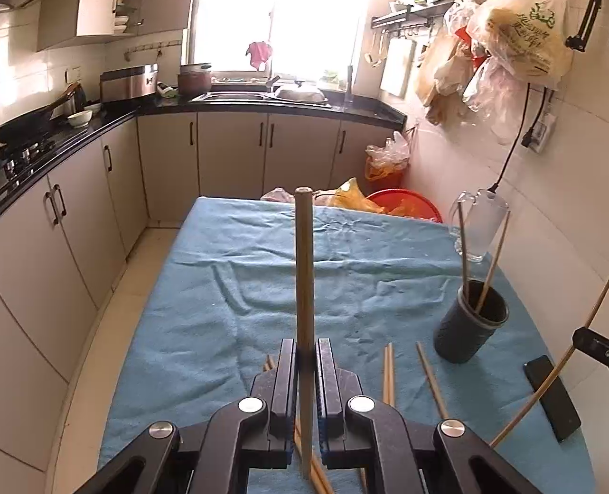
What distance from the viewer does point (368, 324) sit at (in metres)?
0.403

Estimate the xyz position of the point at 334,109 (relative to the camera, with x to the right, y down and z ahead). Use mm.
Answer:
(154, -725, 1405)

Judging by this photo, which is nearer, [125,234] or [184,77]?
[125,234]

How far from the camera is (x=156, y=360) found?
303 millimetres

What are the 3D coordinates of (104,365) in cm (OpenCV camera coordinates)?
(-83.7, 47.0, 92.8)

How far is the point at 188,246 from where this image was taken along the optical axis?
483mm

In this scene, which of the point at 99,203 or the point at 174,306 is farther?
the point at 99,203

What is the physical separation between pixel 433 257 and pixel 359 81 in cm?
159.1

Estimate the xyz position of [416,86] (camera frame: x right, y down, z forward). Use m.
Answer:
(0.474, -0.695, 1.049)

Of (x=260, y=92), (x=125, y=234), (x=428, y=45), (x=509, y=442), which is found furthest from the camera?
(x=260, y=92)

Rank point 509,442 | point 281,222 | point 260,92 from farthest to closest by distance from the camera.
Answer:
point 260,92 → point 281,222 → point 509,442

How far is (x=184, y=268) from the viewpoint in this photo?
438mm

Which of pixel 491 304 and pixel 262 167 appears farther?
pixel 262 167

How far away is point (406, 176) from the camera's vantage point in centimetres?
137.4

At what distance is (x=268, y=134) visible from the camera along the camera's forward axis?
4.644ft

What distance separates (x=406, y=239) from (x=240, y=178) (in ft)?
3.807

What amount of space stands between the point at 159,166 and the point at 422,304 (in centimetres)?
152.8

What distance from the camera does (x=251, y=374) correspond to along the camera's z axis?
12.41 inches

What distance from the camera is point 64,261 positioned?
2.664ft

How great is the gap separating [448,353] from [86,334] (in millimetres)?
1302

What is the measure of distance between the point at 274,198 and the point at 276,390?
0.921m

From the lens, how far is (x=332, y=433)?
63 mm

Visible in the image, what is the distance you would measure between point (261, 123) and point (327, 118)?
1.097 feet
